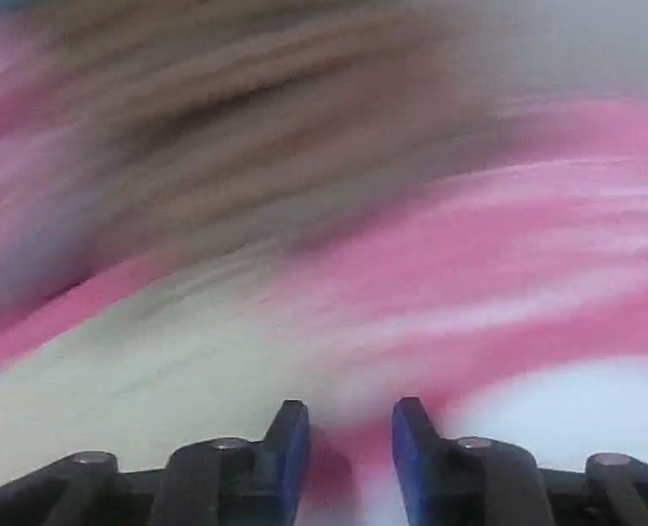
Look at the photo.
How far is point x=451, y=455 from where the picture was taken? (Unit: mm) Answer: Approximately 100 mm
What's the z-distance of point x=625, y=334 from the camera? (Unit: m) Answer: Approximately 0.193 m
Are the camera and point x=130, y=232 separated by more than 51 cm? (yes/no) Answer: No
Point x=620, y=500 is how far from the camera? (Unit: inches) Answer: Approximately 3.0 in
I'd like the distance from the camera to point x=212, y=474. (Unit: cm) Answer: Approximately 8.9 cm
